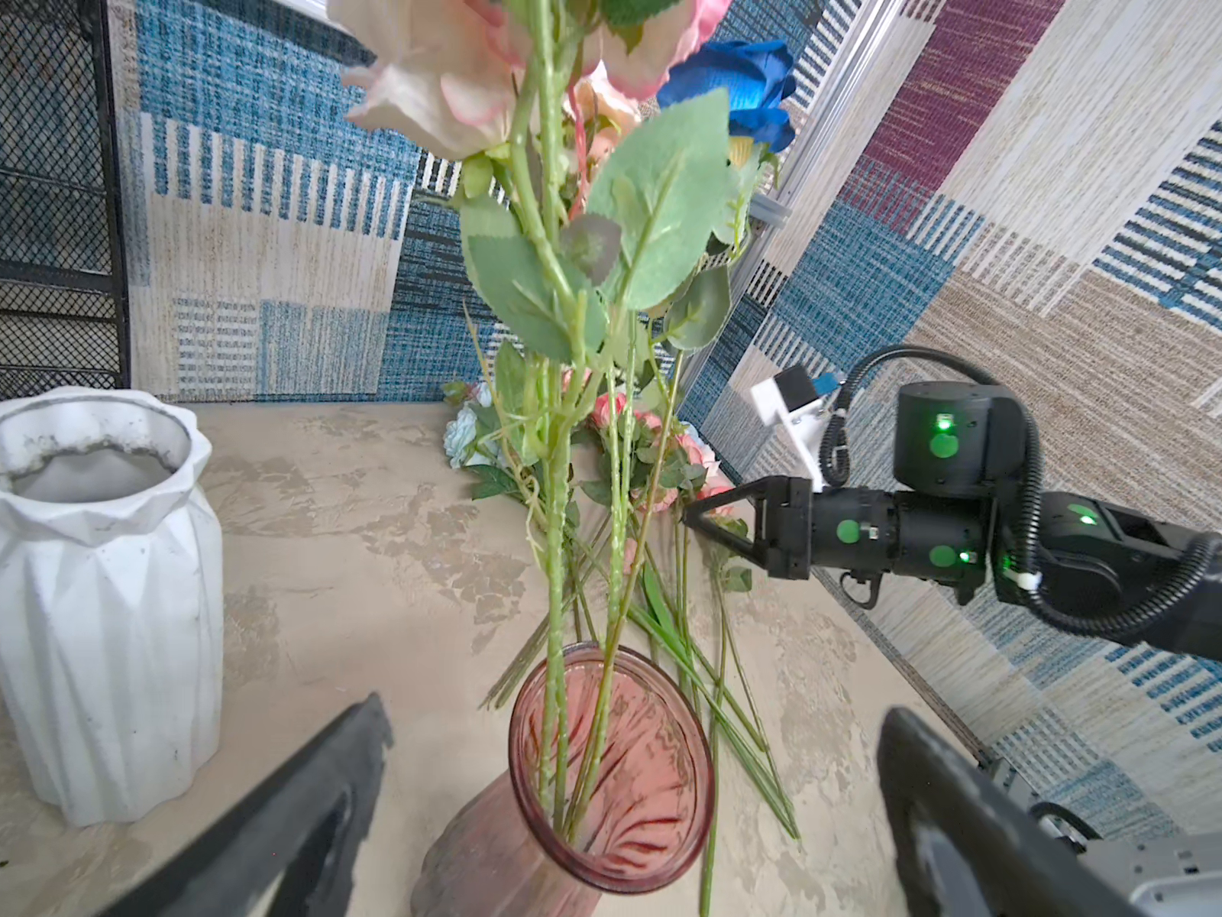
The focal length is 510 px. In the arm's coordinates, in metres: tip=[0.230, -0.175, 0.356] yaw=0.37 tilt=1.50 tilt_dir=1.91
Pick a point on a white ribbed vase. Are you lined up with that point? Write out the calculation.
White ribbed vase: at (85, 594)
Going straight down, the gripper lands: below the picture
Offset right in the picture ≈ -0.168 m
Offset up in the picture ≈ 0.091 m
Picture right, in the arm's axes = (cos(yaw), sin(yaw)) = (cos(0.37), sin(0.37)) = (0.932, 0.362)
Picture up, in the arm's axes = (-sin(yaw), cos(yaw)) = (-0.362, 0.932)
Move = offset right × picture right + offset up × picture up = -0.168 × (0.932, 0.362) + 0.091 × (-0.362, 0.932) = (-0.190, 0.024) m
Goal = tip + move = (0.230, -0.175) + (-0.190, 0.024) = (0.040, -0.151) m
Distance to move = √((-0.190)² + 0.024²) = 0.192 m
Lined up (within 0.02 m)? 0.192 ≥ 0.02, so no
